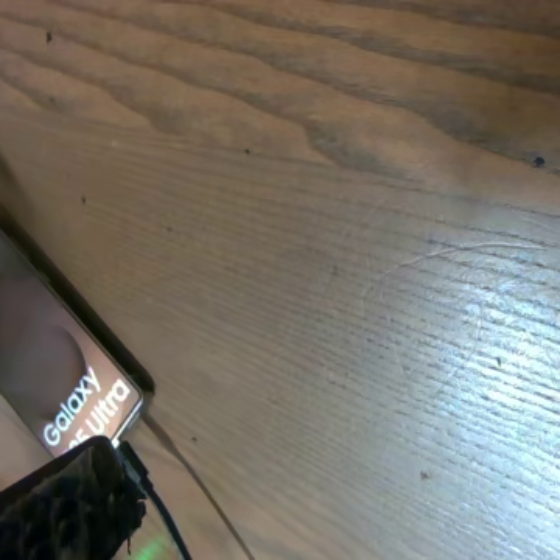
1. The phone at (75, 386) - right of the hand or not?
no
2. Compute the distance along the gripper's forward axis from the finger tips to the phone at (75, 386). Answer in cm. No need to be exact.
about 16 centimeters
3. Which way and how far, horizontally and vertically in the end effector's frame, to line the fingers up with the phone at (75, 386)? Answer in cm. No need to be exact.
left by 16 centimeters, down by 10 centimeters
